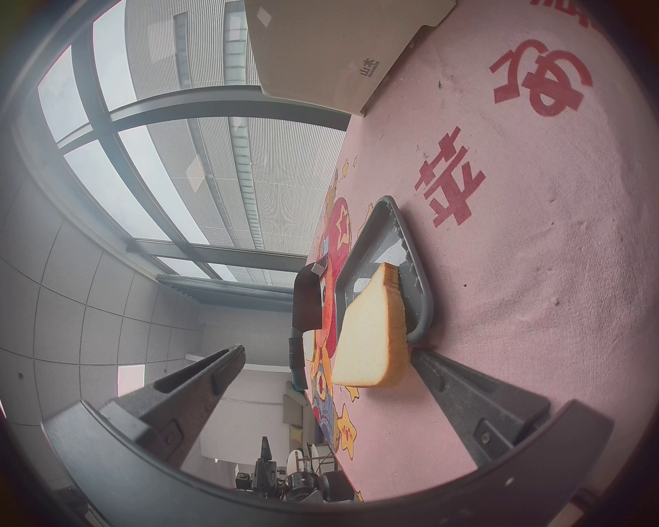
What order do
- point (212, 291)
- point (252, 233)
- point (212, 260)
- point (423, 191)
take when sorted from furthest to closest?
1. point (212, 291)
2. point (212, 260)
3. point (252, 233)
4. point (423, 191)

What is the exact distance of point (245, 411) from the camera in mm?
3072

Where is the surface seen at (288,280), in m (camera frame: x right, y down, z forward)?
(-0.587, 0.245, 2.484)

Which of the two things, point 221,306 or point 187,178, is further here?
point 221,306

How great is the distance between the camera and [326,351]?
12.16 inches

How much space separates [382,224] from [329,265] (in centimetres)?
22.7

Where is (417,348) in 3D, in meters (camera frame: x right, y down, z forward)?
(0.050, 0.048, 0.088)

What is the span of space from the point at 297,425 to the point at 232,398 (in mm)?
1592

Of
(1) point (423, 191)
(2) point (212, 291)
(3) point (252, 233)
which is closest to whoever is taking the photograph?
(1) point (423, 191)

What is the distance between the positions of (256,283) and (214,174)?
2.05 metres

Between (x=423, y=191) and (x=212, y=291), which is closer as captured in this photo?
(x=423, y=191)

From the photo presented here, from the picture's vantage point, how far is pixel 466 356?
0.196ft

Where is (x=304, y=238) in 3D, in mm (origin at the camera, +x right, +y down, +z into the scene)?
(-197, -196, 1375)

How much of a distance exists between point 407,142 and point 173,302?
367.5cm

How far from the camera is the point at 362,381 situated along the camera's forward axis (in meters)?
0.09

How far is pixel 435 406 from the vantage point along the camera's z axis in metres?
0.07

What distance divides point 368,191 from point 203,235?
1.54 m

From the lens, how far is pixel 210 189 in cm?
82.1

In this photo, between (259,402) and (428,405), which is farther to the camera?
(259,402)

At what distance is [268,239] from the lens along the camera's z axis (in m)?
1.39

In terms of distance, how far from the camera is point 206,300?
301.6cm

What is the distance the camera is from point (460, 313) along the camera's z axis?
0.07 m

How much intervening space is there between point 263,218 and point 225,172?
0.42 meters
